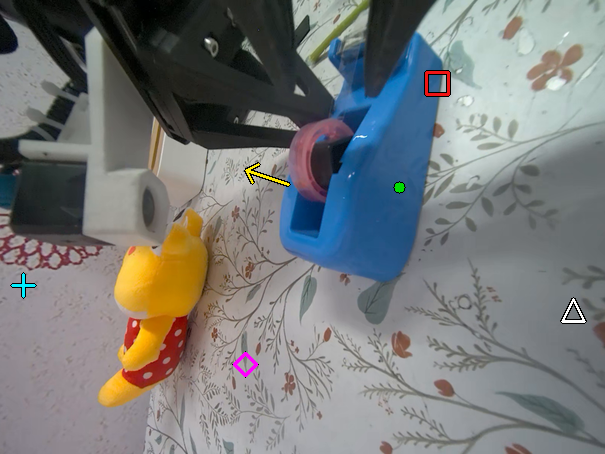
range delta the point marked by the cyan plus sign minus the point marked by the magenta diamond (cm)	17.9
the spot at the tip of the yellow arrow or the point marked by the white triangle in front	point marked by the white triangle
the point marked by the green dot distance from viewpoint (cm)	11.4
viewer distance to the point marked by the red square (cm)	12.6
